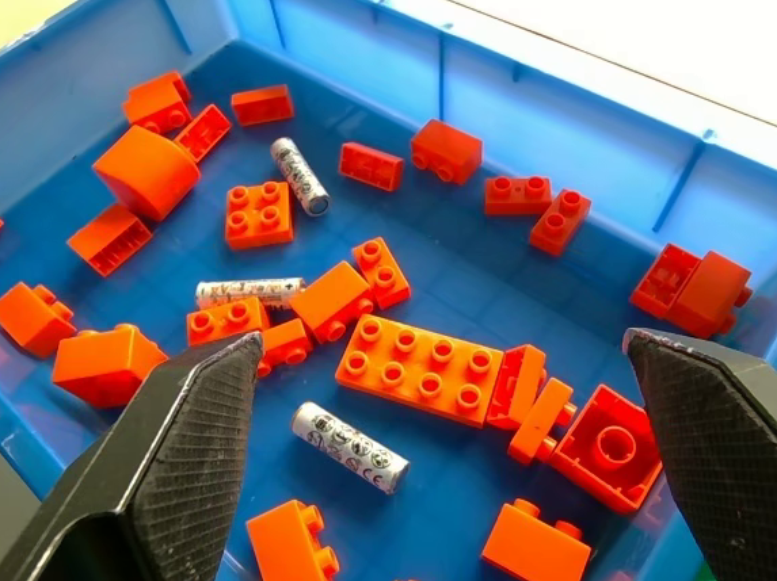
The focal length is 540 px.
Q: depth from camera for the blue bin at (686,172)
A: 19 cm
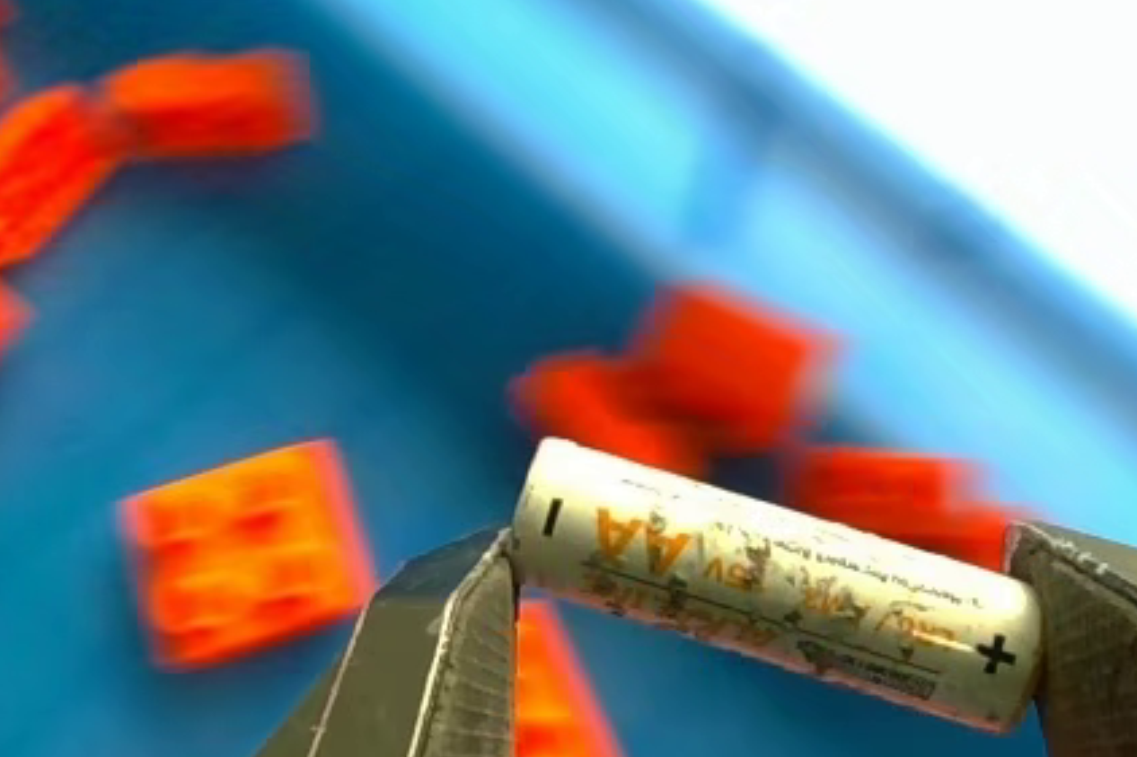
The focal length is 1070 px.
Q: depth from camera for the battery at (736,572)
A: 9 cm
